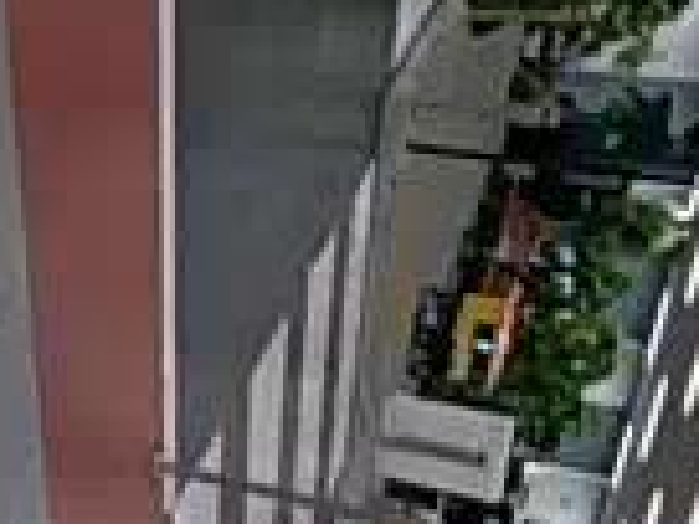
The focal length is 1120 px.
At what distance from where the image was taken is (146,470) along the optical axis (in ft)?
11.436

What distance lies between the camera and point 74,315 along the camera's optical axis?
2758mm

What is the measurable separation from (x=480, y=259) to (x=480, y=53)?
2465mm

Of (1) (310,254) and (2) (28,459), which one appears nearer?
(2) (28,459)

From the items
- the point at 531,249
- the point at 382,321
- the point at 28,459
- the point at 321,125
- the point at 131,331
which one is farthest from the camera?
the point at 531,249

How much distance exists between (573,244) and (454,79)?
3.691 meters

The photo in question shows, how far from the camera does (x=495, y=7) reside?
8.634m

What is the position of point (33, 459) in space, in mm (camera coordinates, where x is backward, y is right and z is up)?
(-2631, -771, -483)

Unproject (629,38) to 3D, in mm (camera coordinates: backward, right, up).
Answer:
(-9240, 1998, 1633)

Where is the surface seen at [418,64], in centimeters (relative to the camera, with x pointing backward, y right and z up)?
(-713.1, 36.7, 117.1)

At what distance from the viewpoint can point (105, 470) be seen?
3.146 meters

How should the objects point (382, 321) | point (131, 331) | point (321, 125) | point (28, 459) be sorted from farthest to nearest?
point (382, 321) > point (321, 125) > point (131, 331) > point (28, 459)

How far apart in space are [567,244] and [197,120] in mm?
8559

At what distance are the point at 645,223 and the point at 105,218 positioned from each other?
9431 millimetres

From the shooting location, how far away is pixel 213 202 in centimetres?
370.8

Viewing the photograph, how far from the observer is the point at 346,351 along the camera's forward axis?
646.6 centimetres

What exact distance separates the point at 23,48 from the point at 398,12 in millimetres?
4315

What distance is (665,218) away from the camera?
11.673 metres

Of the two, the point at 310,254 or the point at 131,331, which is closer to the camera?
the point at 131,331

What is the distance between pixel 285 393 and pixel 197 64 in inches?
86.30

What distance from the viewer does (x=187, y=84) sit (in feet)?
10.922

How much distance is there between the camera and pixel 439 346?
9.235 metres
